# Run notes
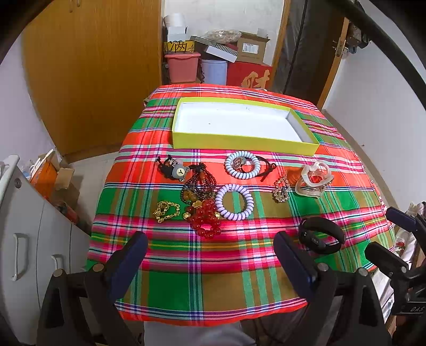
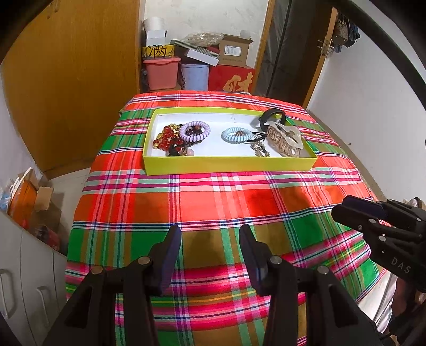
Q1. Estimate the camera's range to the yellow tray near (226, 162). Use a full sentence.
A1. The range from the camera to the yellow tray near (226, 162) is 21.7 centimetres.

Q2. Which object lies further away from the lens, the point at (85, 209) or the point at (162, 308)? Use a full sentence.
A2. Depth comparison of the point at (85, 209) and the point at (162, 308): the farther is the point at (85, 209).

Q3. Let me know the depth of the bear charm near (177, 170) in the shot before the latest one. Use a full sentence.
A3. Measured from the camera, the bear charm near (177, 170) in the shot before the latest one is 21.5 centimetres away.

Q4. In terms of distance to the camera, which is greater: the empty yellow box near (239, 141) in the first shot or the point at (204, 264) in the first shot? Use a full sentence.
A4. For the empty yellow box near (239, 141) in the first shot versus the point at (204, 264) in the first shot, the deeper object is the empty yellow box near (239, 141) in the first shot.

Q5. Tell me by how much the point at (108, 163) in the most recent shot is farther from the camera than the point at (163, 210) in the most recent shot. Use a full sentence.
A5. The offset in depth of the point at (108, 163) in the most recent shot relative to the point at (163, 210) in the most recent shot is 3.3 centimetres.

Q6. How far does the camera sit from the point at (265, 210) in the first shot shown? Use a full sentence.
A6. The point at (265, 210) in the first shot shown appears at a camera distance of 21.0 centimetres.

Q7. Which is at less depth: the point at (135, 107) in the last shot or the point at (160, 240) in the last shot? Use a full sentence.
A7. The point at (135, 107) in the last shot and the point at (160, 240) in the last shot differ in depth, and the closer of them is the point at (160, 240) in the last shot.

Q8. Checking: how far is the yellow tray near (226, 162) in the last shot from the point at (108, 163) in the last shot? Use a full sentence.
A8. The distance separating the yellow tray near (226, 162) in the last shot and the point at (108, 163) in the last shot is roughly 18.3 centimetres.

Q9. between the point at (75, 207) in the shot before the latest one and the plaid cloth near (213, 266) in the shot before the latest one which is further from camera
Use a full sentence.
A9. Comparing how far the point at (75, 207) in the shot before the latest one and the plaid cloth near (213, 266) in the shot before the latest one are from the camera, the farther is the point at (75, 207) in the shot before the latest one.

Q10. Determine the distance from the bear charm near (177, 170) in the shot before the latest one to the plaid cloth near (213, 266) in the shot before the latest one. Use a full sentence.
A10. Between the bear charm near (177, 170) in the shot before the latest one and the plaid cloth near (213, 266) in the shot before the latest one, the distance is 12.9 centimetres.

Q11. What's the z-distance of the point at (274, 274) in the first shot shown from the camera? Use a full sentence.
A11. The point at (274, 274) in the first shot shown has a depth from the camera of 15.7 centimetres.

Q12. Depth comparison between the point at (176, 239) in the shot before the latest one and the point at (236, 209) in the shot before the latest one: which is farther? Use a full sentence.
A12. In terms of distance to the camera, between the point at (176, 239) in the shot before the latest one and the point at (236, 209) in the shot before the latest one the larger belongs to the point at (236, 209) in the shot before the latest one.

